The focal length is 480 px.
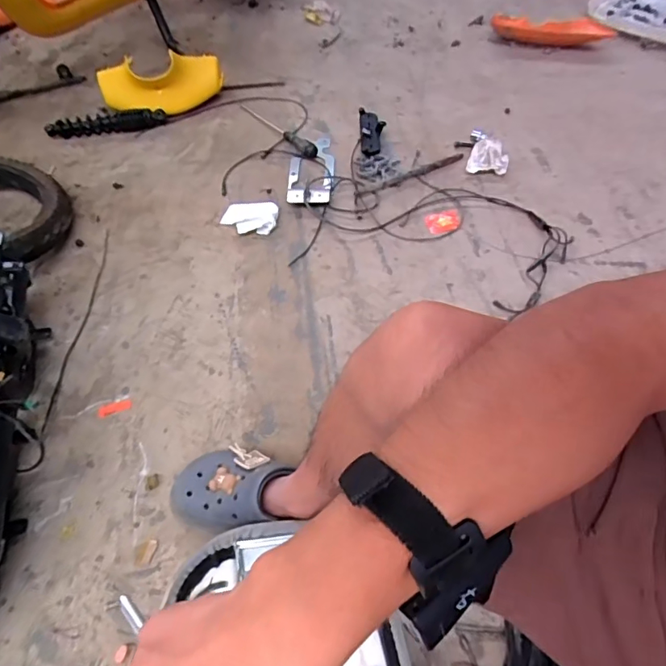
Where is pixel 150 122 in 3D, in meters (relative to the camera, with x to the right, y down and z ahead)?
(-0.451, -0.521, 1.186)

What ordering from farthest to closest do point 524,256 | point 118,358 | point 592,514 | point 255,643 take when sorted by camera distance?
point 524,256, point 118,358, point 592,514, point 255,643

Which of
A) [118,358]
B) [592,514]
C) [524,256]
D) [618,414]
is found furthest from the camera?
[524,256]

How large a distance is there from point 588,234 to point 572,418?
0.913 meters

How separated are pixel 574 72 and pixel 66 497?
1.650 metres

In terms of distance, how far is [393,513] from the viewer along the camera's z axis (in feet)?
0.683

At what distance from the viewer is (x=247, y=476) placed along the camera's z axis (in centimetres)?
63.5

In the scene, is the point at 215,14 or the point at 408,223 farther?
the point at 215,14

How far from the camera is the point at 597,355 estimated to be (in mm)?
215

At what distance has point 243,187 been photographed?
3.467 feet

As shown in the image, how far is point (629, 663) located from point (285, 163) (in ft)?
3.477

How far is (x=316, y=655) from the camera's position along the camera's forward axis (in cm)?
19.3

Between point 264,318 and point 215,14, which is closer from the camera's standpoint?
point 264,318

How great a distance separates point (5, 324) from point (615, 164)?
1.289 metres

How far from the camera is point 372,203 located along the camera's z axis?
1028 millimetres

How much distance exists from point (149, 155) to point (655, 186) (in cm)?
115.1

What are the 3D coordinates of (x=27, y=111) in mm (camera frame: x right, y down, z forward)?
(-796, -578, 1253)

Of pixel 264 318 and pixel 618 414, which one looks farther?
pixel 264 318

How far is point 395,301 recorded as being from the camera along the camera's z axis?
2.893 feet

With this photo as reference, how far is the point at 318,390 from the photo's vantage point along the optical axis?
78.1 centimetres

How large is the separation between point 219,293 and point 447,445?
2.453ft

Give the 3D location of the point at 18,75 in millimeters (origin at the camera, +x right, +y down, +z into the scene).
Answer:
(-893, -732, 1365)

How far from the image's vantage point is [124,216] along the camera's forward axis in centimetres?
103.4
